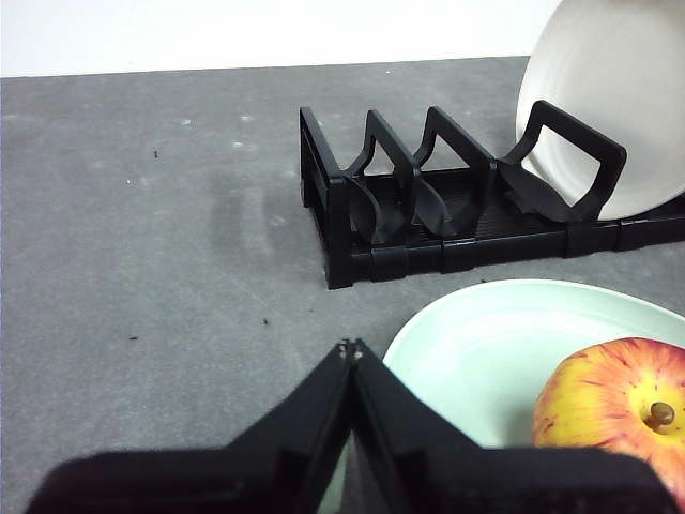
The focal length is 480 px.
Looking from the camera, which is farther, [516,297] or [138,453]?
[516,297]

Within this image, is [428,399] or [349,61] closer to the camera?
[428,399]

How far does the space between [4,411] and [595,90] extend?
1.442 feet

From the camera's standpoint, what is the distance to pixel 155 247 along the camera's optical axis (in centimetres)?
33.9

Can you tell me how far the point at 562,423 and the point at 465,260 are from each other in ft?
0.56

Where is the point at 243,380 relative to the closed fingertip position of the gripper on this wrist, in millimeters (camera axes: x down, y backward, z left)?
(37, -119, 55)

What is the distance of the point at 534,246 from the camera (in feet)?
1.11

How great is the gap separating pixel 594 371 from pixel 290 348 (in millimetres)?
154

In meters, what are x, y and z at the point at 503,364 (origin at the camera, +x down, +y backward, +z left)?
(0.057, -0.260, -0.081)

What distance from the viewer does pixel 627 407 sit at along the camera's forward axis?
6.46 inches

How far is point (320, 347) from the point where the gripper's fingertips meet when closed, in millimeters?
141

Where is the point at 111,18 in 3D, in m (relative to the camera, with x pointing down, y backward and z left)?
(-0.307, -0.627, 0.306)

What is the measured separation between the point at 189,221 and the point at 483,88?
46.0cm

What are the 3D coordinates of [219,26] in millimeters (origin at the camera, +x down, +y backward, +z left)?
(-315, -663, 177)

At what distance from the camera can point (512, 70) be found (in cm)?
72.4

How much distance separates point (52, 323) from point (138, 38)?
0.51m

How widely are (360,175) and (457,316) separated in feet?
0.52

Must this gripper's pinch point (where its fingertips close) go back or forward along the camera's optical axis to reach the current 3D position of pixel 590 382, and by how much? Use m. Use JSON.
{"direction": "forward", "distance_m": 0.038}

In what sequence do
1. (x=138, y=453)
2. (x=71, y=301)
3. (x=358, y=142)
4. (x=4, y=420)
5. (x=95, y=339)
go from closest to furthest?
1. (x=138, y=453)
2. (x=4, y=420)
3. (x=95, y=339)
4. (x=71, y=301)
5. (x=358, y=142)

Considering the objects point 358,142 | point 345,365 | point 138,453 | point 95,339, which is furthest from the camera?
point 358,142

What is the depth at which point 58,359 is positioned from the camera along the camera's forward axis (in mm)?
258

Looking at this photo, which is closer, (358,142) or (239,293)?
(239,293)

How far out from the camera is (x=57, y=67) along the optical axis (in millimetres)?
642

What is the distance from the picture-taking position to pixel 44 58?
633mm

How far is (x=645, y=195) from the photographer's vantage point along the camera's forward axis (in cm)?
32.6

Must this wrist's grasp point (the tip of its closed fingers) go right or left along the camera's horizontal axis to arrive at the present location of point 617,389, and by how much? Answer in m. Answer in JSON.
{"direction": "right", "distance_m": 0.092}

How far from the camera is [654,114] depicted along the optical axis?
13.41 inches
